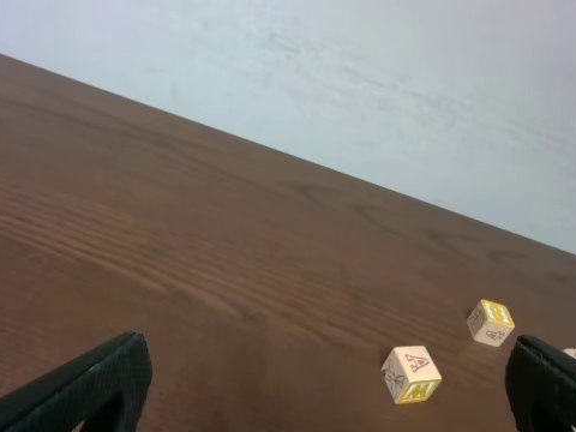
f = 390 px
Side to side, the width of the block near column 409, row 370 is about 40 mm.
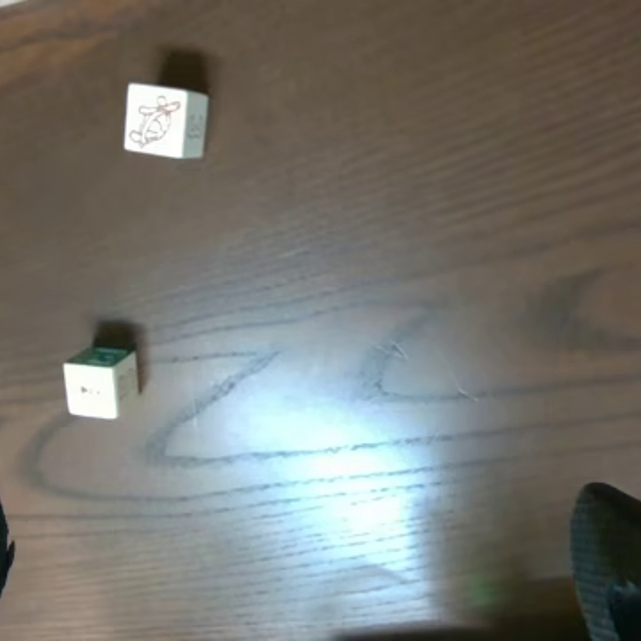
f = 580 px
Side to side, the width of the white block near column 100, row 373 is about 40 mm.
